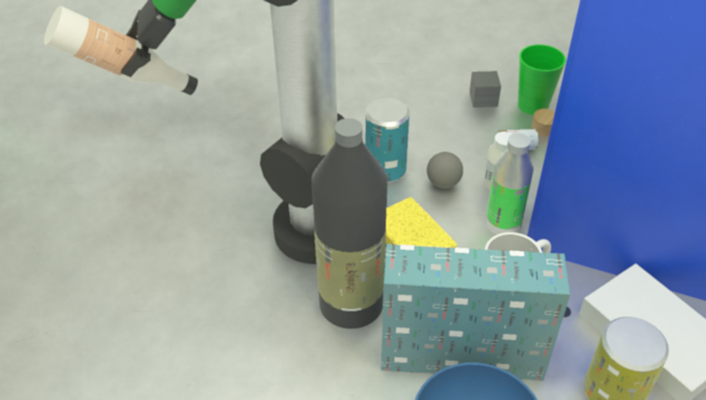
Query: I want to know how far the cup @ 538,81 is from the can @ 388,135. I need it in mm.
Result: ~299 millimeters
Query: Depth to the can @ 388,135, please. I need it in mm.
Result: ~1156 millimeters
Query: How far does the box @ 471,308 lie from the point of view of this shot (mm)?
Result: ~884 millimeters
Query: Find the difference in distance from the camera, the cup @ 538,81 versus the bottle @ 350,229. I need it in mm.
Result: ~387 millimeters
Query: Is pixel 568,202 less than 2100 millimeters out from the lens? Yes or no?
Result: yes
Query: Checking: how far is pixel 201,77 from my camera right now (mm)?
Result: ~1428 millimeters
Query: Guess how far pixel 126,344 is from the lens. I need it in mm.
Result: ~1021 millimeters
